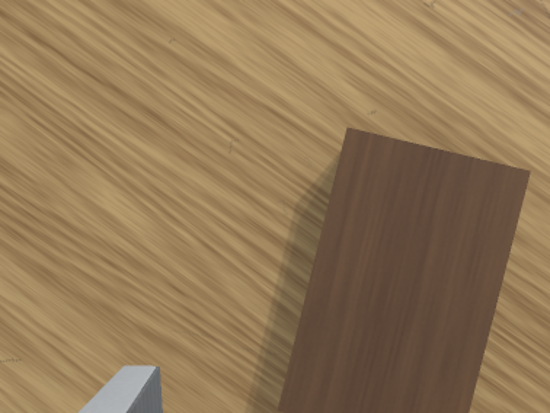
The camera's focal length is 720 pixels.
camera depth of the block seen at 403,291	6.6 inches
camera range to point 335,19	7.7 inches
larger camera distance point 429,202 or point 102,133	point 102,133
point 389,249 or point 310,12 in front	point 389,249
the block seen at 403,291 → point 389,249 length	0.4 inches
